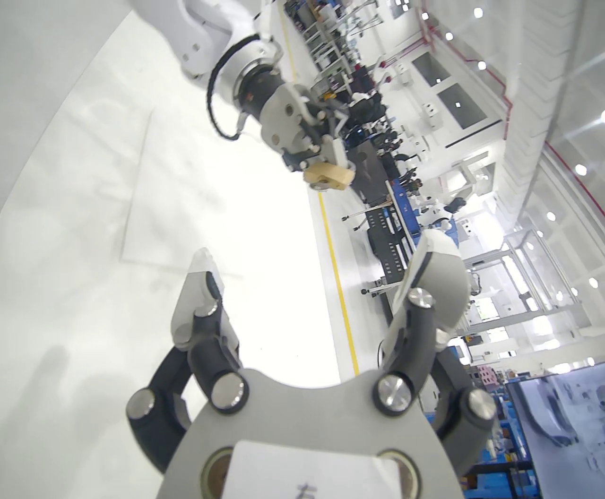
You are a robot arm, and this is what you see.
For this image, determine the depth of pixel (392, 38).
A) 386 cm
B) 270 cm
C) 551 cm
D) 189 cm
C
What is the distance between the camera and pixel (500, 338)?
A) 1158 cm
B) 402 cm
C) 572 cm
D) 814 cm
B
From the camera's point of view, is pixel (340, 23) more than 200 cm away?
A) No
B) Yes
B
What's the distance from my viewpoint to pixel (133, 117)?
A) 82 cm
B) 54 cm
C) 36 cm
C
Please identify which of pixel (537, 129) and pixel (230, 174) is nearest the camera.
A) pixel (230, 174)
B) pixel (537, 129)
A
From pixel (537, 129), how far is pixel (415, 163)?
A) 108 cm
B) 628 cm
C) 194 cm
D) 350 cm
C
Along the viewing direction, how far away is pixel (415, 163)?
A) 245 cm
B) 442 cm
B
